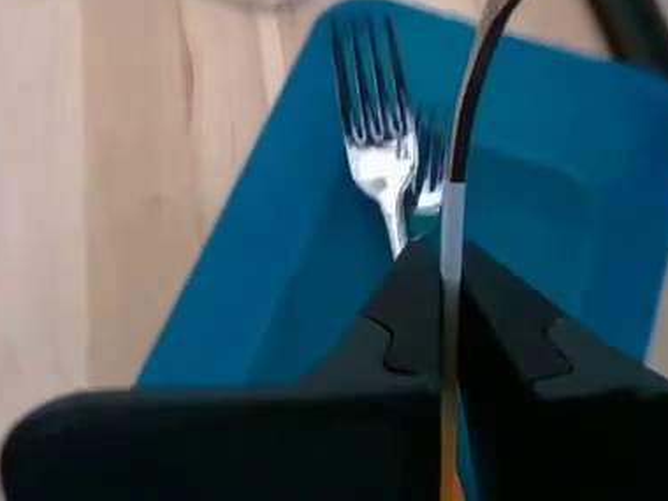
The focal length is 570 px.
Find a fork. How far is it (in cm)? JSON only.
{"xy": [377, 116], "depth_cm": 20.3}
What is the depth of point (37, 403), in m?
0.21
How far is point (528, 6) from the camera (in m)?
0.27
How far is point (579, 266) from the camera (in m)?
0.22
